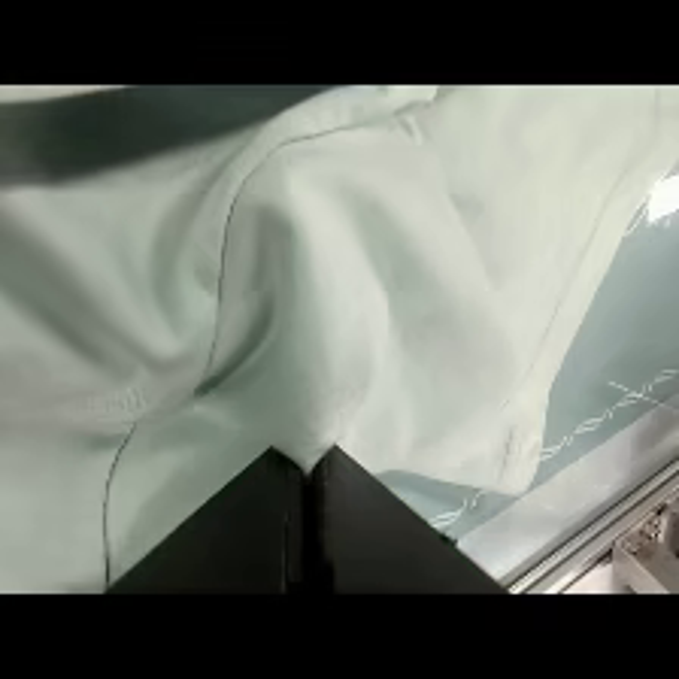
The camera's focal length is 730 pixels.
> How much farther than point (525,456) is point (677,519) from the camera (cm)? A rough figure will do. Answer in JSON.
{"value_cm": 11}
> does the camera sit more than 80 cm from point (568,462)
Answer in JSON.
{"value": false}
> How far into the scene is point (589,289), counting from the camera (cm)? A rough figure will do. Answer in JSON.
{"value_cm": 32}
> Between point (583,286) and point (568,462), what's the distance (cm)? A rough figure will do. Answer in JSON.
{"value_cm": 11}
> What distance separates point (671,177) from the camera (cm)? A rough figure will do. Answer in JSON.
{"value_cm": 33}
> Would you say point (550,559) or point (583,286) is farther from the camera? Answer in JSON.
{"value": "point (550,559)"}
